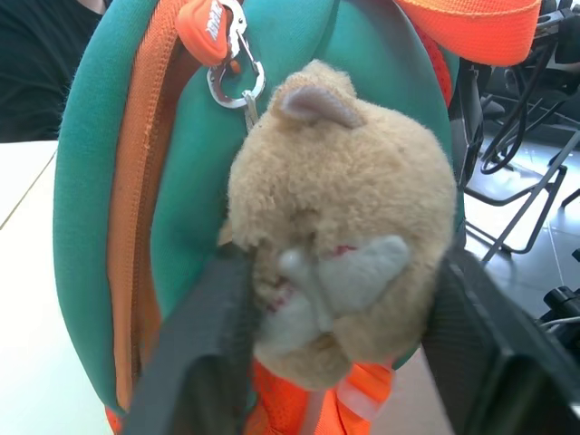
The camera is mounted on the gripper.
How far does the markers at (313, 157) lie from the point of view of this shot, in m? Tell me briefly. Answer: No markers in view, so I can't say.
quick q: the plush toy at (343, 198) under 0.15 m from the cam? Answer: Yes
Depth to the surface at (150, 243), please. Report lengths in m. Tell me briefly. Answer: Estimated at 0.094 m.
